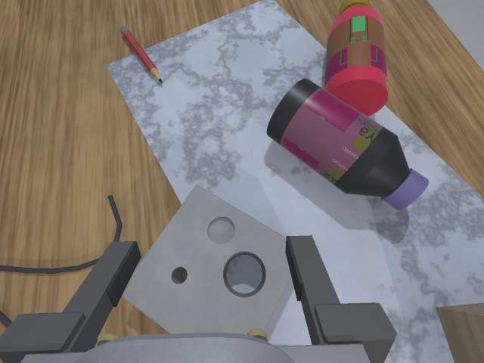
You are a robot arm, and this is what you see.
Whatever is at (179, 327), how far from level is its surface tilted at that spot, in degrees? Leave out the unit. 0
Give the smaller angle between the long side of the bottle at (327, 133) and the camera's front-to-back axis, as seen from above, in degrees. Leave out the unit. 47
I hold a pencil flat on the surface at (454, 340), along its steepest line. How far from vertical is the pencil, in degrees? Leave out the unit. 0
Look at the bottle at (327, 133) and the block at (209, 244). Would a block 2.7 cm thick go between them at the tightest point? yes
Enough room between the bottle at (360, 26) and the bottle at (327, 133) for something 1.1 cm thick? no
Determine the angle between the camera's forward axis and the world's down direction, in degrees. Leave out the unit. 22
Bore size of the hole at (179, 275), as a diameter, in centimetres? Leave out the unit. 1.0
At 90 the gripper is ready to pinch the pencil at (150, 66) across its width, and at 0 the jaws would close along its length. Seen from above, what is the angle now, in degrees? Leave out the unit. 57
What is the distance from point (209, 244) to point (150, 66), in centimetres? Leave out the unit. 20.1
